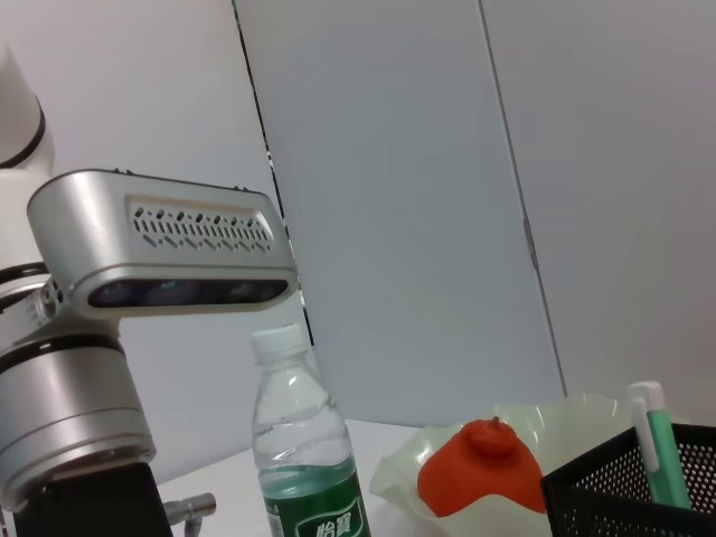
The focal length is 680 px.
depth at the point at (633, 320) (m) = 0.560
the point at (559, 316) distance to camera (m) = 0.617
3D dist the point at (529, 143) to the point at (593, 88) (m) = 0.076
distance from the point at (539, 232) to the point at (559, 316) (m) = 0.078
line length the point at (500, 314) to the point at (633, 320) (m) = 0.142
